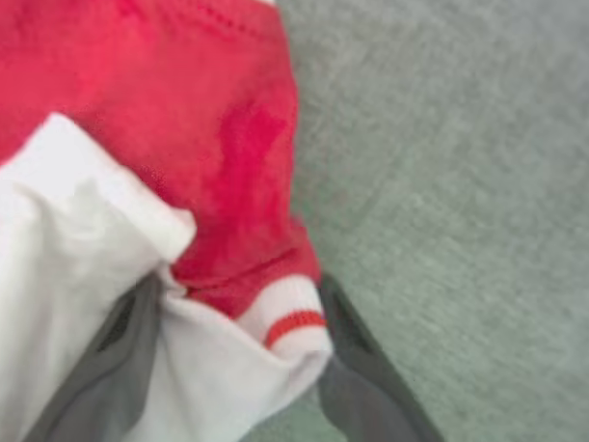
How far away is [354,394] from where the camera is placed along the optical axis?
0.08 m

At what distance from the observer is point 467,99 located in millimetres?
103

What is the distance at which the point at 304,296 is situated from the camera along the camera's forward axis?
92 millimetres

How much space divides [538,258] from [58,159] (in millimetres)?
102

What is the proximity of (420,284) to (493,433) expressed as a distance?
4.2 cm

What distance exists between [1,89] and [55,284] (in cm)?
3.8

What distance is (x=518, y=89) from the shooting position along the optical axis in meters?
0.10

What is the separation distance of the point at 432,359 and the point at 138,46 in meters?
0.09

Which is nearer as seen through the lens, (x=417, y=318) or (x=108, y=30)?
(x=108, y=30)

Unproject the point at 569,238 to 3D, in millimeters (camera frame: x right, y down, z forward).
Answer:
(60, 4, 111)

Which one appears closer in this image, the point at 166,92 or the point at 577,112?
the point at 166,92

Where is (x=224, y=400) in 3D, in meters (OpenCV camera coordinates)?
(-0.014, 0.036, 0.091)

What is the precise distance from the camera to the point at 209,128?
89 mm

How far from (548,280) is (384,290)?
37 millimetres

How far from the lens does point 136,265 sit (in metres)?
0.09

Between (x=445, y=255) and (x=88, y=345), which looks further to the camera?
(x=445, y=255)

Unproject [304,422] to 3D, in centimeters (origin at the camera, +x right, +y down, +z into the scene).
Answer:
(0.2, 4.5, 10.4)

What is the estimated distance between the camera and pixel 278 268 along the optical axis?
0.09 meters

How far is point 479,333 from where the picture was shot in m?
0.11

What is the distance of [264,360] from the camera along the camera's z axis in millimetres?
87
